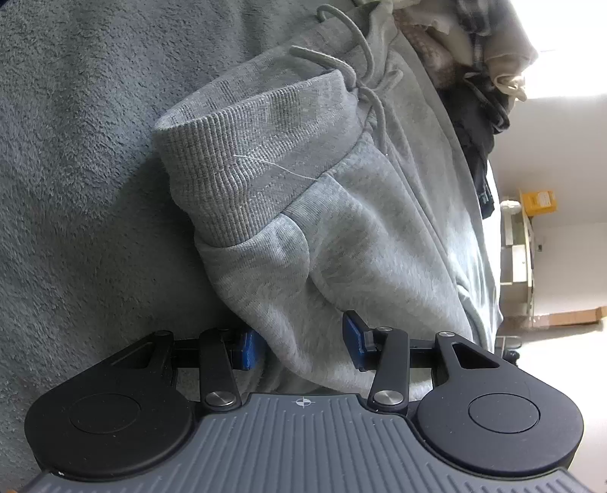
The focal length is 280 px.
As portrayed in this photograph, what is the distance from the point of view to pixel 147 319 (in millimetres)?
91

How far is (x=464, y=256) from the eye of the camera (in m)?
0.39

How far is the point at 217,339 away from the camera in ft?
0.30

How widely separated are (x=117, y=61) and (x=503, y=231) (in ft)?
7.00

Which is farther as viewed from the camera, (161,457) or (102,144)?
(102,144)

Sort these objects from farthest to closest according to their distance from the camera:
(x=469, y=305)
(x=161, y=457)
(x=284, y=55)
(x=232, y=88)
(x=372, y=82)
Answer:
(x=469, y=305) > (x=372, y=82) > (x=284, y=55) > (x=232, y=88) > (x=161, y=457)

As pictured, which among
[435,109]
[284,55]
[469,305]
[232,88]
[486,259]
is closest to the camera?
[232,88]

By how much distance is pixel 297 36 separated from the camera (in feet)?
0.52

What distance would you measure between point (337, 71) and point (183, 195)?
4.24 inches

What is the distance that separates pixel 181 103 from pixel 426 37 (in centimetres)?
45.4

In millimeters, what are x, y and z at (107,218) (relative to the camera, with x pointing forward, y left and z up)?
(80, 67, 11)

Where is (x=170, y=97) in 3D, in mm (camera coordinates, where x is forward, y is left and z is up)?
(99, 57, 65)

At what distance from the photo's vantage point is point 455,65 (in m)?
0.38

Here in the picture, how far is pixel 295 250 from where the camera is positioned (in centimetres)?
11.5

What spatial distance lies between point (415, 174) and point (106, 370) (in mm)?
256

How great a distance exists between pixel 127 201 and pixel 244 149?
0.05 meters

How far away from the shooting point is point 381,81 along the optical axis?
0.666ft

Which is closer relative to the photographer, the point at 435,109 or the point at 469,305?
the point at 435,109

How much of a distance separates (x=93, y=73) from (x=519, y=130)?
82.60 inches

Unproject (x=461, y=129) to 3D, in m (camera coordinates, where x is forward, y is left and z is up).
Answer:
(0.384, -0.258, 0.199)

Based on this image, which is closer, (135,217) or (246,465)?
(246,465)

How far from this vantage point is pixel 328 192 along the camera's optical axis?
129mm

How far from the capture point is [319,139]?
125 mm
